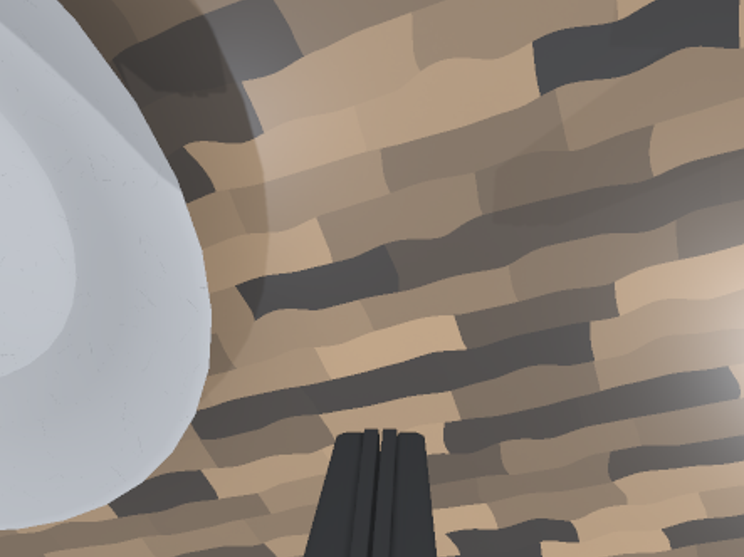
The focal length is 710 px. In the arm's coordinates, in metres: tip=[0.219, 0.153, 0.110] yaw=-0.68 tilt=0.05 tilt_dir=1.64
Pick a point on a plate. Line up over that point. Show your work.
Plate: at (14, 270)
Spot straight below the gripper: (407, 273)
Offset right in the image ≈ -0.098 m
Offset up in the image ≈ 0.002 m
Image right, in the arm's axes = (cos(yaw), sin(yaw)) = (cos(-0.68), sin(-0.68)) = (0.778, -0.629)
Image up, in the arm's axes = (-sin(yaw), cos(yaw)) = (0.629, 0.778)
Move = offset right × image right + offset up × image up = -0.098 × (0.778, -0.629) + 0.002 × (0.629, 0.778) = (-0.075, 0.063) m
Goal = tip + move = (0.219, 0.153) + (-0.075, 0.063) = (0.144, 0.216) m
Distance to move = √((-0.075)² + 0.063²) = 0.098 m
Lined up to begin with (within 0.02 m)? 0.098 ≥ 0.02, so no
